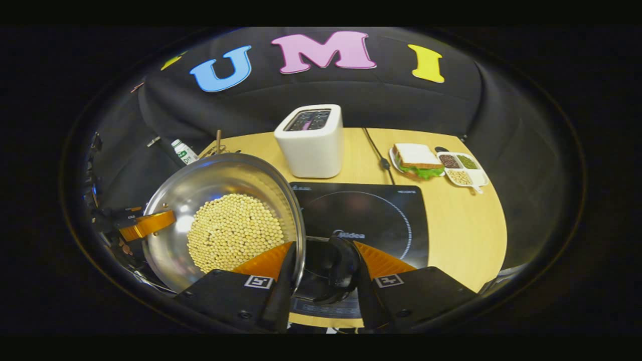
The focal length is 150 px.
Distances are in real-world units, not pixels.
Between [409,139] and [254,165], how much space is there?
52.6 cm

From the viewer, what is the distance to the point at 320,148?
0.28 metres

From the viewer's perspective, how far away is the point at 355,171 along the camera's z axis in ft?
1.22

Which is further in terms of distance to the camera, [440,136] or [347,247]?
[440,136]

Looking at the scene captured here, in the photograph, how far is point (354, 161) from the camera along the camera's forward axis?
39.5 centimetres

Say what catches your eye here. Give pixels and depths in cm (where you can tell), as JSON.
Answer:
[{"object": "black induction cooktop", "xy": [381, 210], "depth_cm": 25.4}, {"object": "white toaster", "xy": [311, 140], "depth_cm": 26.0}, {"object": "pot", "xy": [210, 178], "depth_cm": 19.4}, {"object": "small divided dish", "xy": [464, 169]}, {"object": "sandwich", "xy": [416, 160], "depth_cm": 30.7}]

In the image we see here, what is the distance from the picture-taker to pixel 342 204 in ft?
0.88

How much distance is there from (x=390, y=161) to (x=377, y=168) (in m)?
0.06

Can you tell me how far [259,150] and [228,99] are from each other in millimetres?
452

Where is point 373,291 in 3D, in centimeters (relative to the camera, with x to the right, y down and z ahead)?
(2.9, 6.2, 6.1)

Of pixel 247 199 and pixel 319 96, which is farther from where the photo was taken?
pixel 319 96

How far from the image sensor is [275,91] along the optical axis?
0.50m

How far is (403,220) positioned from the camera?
0.23 meters

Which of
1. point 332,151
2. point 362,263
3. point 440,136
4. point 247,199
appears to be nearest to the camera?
point 362,263

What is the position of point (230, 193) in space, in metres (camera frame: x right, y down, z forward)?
(-0.147, 0.001, 0.213)

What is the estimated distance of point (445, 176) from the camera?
0.32 meters

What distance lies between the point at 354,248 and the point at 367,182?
0.801 ft

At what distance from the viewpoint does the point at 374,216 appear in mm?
247
